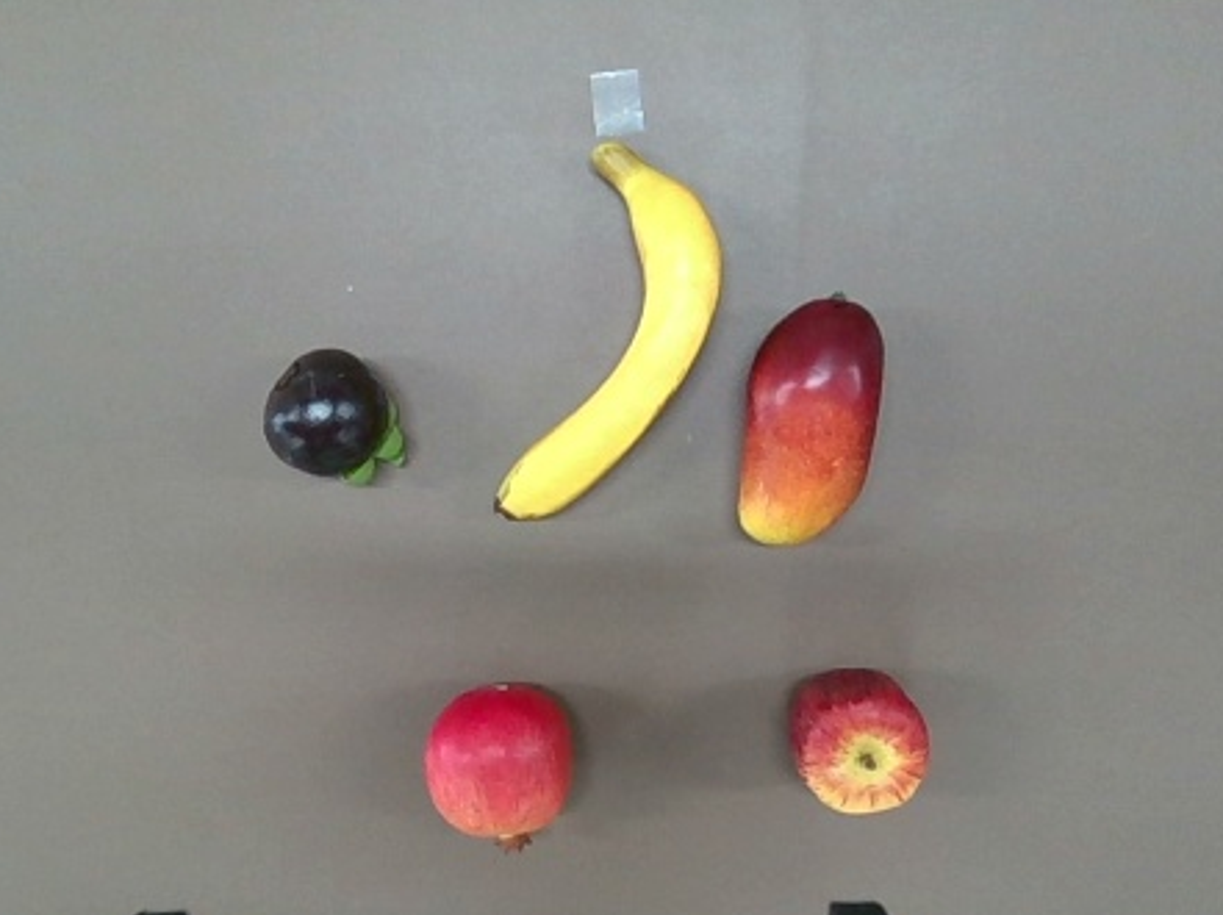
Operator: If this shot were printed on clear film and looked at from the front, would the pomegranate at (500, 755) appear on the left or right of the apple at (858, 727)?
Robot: left
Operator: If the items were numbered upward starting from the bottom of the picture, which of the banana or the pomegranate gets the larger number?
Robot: the banana
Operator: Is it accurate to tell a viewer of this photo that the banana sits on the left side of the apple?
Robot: yes
